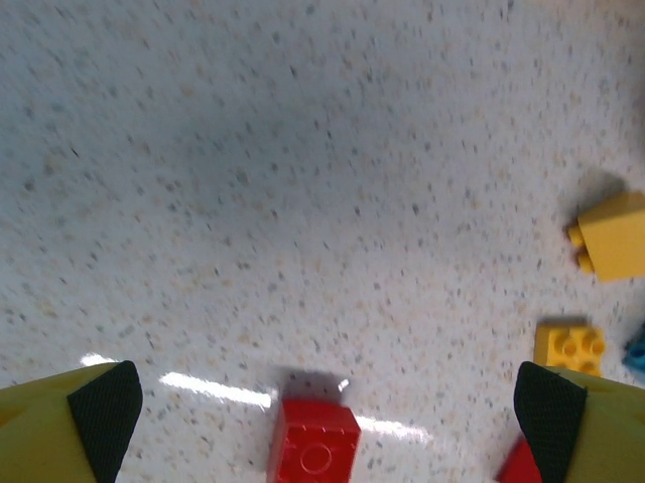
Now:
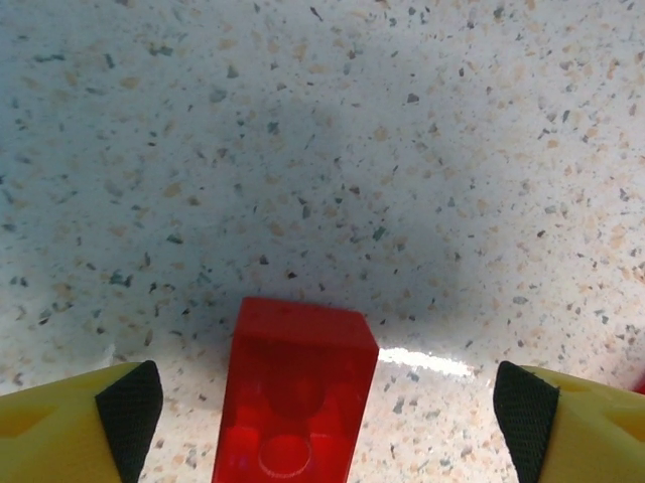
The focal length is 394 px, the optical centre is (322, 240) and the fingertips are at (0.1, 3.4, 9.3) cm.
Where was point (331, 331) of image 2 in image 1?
[333, 421]
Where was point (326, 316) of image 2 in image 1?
[328, 410]
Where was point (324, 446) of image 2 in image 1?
out of view
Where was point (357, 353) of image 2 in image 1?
[347, 435]
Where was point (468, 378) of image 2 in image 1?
[412, 445]
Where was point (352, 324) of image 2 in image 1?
[344, 415]
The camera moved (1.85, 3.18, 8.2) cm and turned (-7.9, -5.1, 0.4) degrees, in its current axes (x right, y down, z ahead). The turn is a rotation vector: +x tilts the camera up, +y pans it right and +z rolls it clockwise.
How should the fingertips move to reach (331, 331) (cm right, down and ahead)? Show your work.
In image 1: (333, 421)
Lens distortion: small
Without the rotation = (333, 421) rotated by (7.9, 5.1, -0.4) degrees = (368, 359)
Shift in x = 368 - 331 = 37 px
Pixels from centre = 368 - 322 = 46 px
Depth = (focal length * move right - pixels from centre * move ahead) / shift = (394 * 1.85 - 46 * 8.2) / 37 = (728.9 - 377.2) / 37 = 351.7 / 37 = 9.5 cm
Right of the camera = (x - centre x) * depth / focal length = (331 - 322) * 9.5 / 394 = 0.2 cm
Down from the camera = (y - centre y) * depth / focal length = (331 - 240) * 9.5 / 394 = 2.2 cm
From the fingertips = (right, down, depth) - fingertips = (0.2, 2.2, 9.5) - (0.1, 3.4, 9.3) = (0.1, -1.2, 0.2) cm
Between the fingers? maybe
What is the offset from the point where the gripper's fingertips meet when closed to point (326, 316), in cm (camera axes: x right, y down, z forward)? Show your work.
In image 1: (328, 410)
Lens distortion: small
Without the rotation = (328, 410) rotated by (7.9, 5.1, -0.4) degrees = (363, 349)
Shift in x = 363 - 326 = 37 px
Pixels from centre = 363 - 322 = 41 px
Depth = (focal length * move right - pixels from centre * move ahead) / shift = (394 * 1.85 - 41 * 8.2) / 37 = (728.9 - 336.2) / 37 = 392.7 / 37 = 10.6 cm
Right of the camera = (x - centre x) * depth / focal length = (326 - 322) * 10.6 / 394 = 0.1 cm
Down from the camera = (y - centre y) * depth / focal length = (316 - 240) * 10.6 / 394 = 2.0 cm
From the fingertips = (right, down, depth) - fingertips = (0.1, 2.0, 10.6) - (0.1, 3.4, 9.3) = (0.0, -1.4, 1.3) cm
Between the fingers? no
